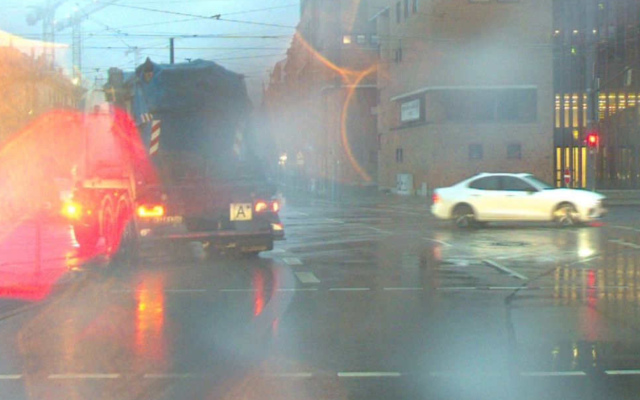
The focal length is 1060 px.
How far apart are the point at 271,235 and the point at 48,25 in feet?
28.0

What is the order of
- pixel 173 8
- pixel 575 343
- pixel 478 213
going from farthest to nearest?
1. pixel 478 213
2. pixel 173 8
3. pixel 575 343

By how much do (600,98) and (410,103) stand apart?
18.7 m

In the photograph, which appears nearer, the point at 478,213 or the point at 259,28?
the point at 259,28

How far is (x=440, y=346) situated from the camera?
30.2 feet

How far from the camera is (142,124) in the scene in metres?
19.1

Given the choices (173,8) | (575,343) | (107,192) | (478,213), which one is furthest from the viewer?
(478,213)

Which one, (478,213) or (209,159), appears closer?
(209,159)

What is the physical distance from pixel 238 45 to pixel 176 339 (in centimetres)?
508

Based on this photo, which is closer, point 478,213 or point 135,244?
point 135,244

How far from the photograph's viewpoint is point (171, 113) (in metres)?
18.8

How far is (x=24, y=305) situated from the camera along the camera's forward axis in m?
12.5

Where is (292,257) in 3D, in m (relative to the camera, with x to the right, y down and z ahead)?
(-0.46, 0.96, 18.97)

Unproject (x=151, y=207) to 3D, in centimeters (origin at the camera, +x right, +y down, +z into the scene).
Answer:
(-275, 11, 1802)

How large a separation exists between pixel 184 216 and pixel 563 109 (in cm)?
5023

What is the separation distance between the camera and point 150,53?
1879cm

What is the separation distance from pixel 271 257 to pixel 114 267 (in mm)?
2623

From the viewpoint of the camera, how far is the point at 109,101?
23.1 m

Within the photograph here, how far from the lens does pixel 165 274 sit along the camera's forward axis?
18885mm

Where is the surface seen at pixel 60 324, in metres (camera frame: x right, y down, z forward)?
(-2.55, 1.17, 10.97)

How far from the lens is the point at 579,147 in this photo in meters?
64.9

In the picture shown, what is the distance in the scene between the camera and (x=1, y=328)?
35.4ft

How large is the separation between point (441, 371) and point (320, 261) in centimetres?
1096
